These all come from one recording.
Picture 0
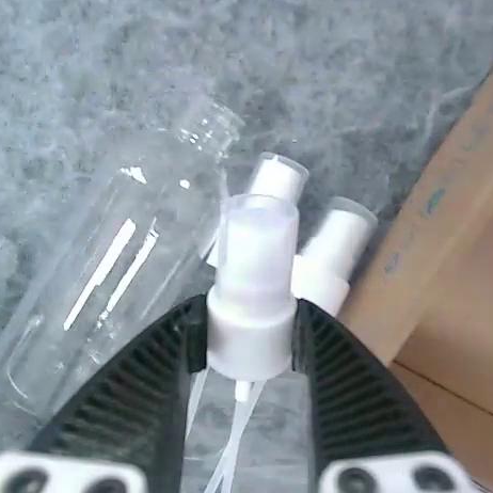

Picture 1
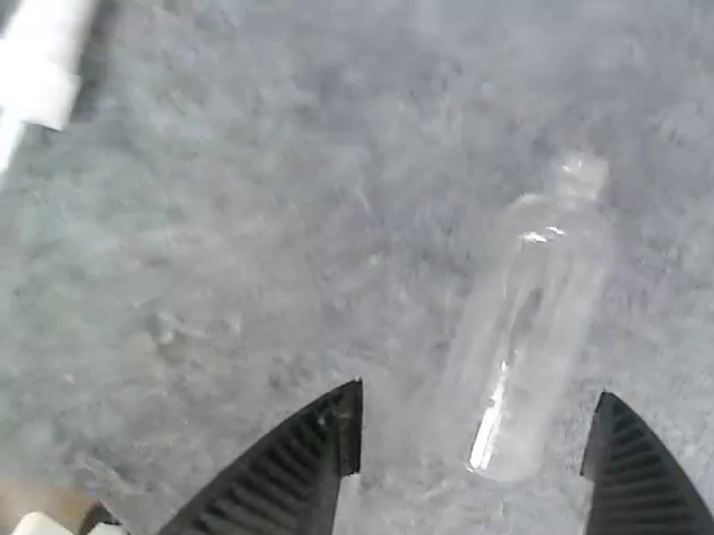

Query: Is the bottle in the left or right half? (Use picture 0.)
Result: Left
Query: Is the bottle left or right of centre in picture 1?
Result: Right
